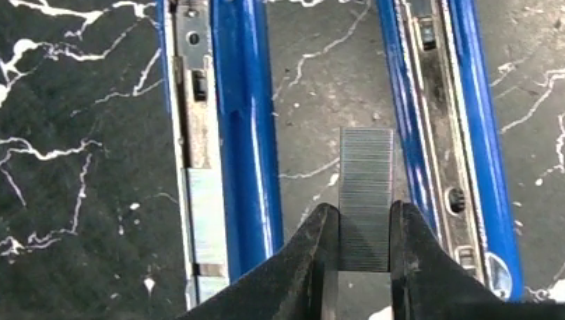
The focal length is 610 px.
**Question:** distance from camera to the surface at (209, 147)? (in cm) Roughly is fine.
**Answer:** 22

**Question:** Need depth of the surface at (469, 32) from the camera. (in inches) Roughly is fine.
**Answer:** 7

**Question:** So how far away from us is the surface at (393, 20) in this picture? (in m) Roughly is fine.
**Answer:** 0.19

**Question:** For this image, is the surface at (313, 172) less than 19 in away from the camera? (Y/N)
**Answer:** Y

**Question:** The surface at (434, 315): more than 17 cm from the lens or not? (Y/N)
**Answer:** N

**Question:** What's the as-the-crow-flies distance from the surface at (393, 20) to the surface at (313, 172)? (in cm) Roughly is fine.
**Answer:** 7

